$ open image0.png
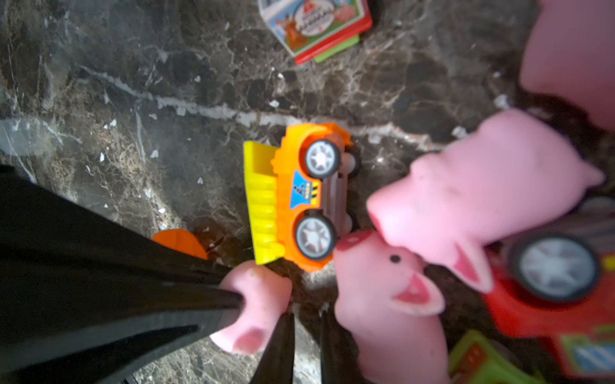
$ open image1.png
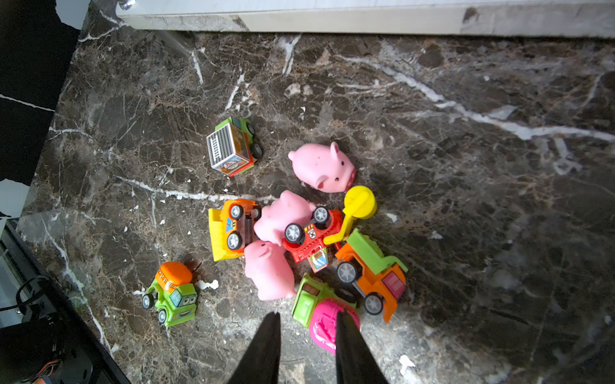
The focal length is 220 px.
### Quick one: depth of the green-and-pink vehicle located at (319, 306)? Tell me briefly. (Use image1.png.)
The depth is 13.5 cm.

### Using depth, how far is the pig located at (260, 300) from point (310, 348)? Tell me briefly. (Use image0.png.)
The distance is about 2.7 cm.

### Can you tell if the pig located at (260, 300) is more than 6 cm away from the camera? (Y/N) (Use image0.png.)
Y

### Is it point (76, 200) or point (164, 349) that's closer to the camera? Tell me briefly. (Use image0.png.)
Going with point (164, 349).

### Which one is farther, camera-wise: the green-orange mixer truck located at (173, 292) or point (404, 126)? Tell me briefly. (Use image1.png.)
The green-orange mixer truck located at (173, 292), by depth.

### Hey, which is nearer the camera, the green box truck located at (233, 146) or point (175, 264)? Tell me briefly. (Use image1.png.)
It looks like the green box truck located at (233, 146) is nearer.

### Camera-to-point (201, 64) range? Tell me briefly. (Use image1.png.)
About 25.5 cm from the camera.

